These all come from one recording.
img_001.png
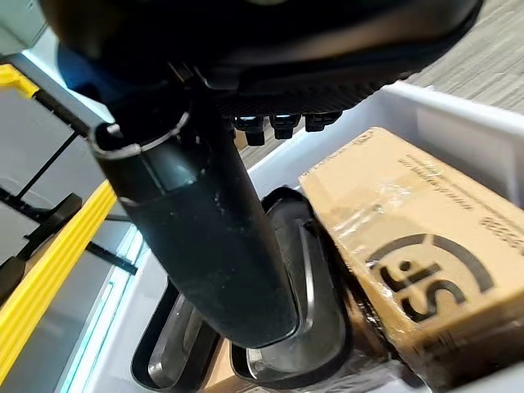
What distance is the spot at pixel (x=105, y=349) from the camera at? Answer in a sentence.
The scene depth at the spot at pixel (x=105, y=349) is 36 centimetres.
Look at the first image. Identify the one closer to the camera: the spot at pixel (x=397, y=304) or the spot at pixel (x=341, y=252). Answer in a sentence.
Comparing the spot at pixel (x=397, y=304) with the spot at pixel (x=341, y=252), the nearer to the camera is the spot at pixel (x=397, y=304).
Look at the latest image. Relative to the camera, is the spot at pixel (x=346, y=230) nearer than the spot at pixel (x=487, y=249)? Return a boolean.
false
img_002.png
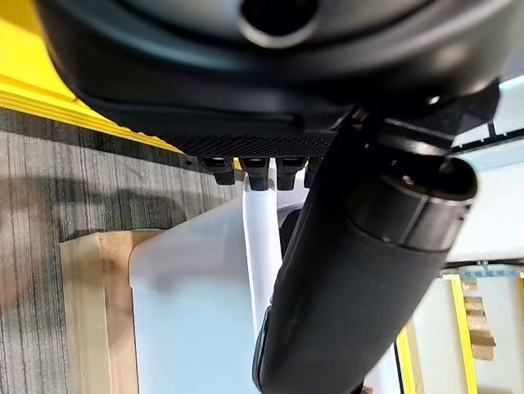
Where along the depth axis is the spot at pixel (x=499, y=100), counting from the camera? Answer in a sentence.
The distance between the lens and the spot at pixel (x=499, y=100) is 6 centimetres.
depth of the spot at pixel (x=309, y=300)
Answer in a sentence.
The camera sees the spot at pixel (x=309, y=300) at a depth of 8 centimetres.
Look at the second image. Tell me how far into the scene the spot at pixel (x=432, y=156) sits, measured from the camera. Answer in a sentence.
The camera sees the spot at pixel (x=432, y=156) at a depth of 7 centimetres.
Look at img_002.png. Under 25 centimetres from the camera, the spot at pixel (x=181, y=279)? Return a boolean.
false
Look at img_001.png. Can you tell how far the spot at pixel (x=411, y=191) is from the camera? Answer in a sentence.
The estimated depth of the spot at pixel (x=411, y=191) from the camera is 26 centimetres.
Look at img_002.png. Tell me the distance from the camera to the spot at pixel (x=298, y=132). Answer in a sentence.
The spot at pixel (x=298, y=132) has a depth from the camera of 7 centimetres.
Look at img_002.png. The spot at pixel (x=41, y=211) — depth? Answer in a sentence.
The camera's distance to the spot at pixel (x=41, y=211) comes out to 45 centimetres.
